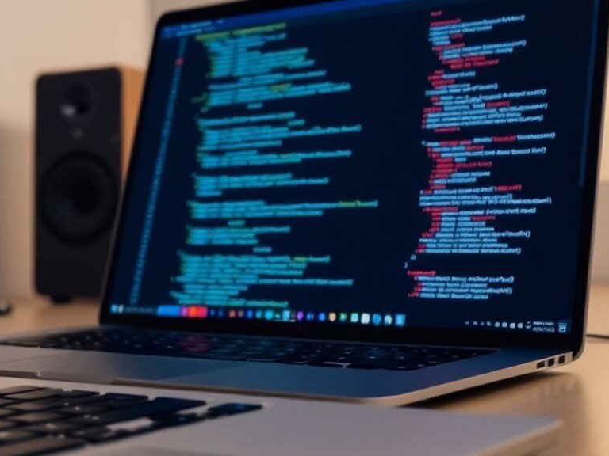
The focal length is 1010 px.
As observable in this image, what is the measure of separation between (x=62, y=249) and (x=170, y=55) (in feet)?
1.86

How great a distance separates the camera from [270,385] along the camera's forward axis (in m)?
0.52

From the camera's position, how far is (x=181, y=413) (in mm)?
423

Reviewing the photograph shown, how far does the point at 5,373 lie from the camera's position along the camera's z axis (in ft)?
1.96

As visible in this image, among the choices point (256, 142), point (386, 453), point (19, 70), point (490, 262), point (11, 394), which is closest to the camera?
point (386, 453)

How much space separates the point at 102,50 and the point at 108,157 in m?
0.45

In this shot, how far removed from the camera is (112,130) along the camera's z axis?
1430mm

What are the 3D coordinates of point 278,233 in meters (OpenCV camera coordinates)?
(-0.02, 0.00, 0.84)

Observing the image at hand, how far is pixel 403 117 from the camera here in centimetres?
79

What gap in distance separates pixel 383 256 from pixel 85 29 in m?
1.15

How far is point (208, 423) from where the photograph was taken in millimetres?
407

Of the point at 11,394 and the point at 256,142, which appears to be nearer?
the point at 11,394

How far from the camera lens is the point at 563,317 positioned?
679mm

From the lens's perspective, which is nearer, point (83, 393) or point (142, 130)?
point (83, 393)

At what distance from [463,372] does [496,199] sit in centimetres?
19

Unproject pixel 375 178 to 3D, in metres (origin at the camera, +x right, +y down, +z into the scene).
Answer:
(0.06, -0.04, 0.79)

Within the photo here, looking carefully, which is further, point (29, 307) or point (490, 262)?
point (29, 307)

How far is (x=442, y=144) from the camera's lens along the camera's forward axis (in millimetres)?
759

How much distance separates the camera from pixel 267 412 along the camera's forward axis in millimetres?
432

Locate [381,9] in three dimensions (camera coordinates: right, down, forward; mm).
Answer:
(63, -179, 834)

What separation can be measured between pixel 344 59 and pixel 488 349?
0.29 metres

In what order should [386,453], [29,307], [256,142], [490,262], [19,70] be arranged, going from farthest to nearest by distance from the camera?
[19,70], [29,307], [256,142], [490,262], [386,453]

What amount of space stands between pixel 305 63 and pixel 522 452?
533 mm
